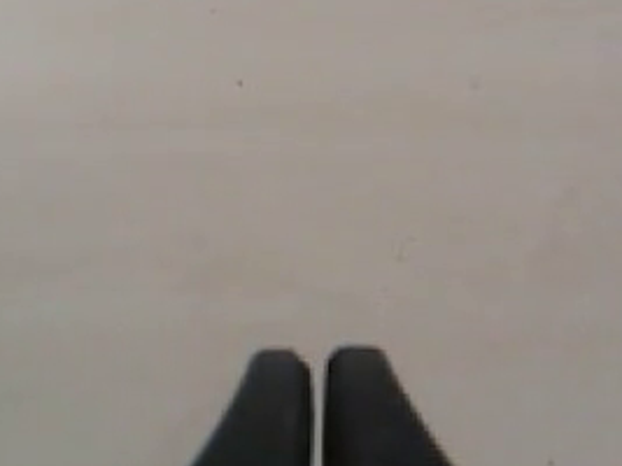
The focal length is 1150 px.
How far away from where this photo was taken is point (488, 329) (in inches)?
14.87

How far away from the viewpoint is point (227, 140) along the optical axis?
465mm

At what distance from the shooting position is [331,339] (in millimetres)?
376

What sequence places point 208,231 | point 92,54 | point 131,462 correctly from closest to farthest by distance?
point 131,462
point 208,231
point 92,54

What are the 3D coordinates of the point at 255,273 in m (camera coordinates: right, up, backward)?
(-0.019, -0.014, -0.402)

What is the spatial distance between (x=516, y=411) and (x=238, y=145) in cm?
16.9

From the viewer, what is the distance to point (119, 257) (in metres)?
0.411

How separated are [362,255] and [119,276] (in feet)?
0.278

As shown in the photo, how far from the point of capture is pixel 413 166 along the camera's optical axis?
0.449 meters

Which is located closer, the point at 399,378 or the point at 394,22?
the point at 399,378

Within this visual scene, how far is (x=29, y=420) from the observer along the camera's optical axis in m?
0.355

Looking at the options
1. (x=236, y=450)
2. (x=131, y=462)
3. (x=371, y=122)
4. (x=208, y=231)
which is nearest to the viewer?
(x=236, y=450)

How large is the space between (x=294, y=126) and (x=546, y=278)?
0.130 meters

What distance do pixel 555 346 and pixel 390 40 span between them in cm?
20.1

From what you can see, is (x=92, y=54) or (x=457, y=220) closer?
(x=457, y=220)

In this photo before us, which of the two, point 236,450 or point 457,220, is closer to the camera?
point 236,450

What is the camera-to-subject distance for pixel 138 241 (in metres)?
0.417

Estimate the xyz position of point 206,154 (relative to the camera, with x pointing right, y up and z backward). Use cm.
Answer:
(-4.2, 3.1, -45.8)

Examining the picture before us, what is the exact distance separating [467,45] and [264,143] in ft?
0.388

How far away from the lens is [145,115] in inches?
18.94

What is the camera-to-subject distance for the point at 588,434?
0.344 meters

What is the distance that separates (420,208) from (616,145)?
0.294 ft

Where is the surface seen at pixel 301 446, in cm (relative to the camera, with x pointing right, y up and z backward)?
(-0.1, -1.7, -9.7)
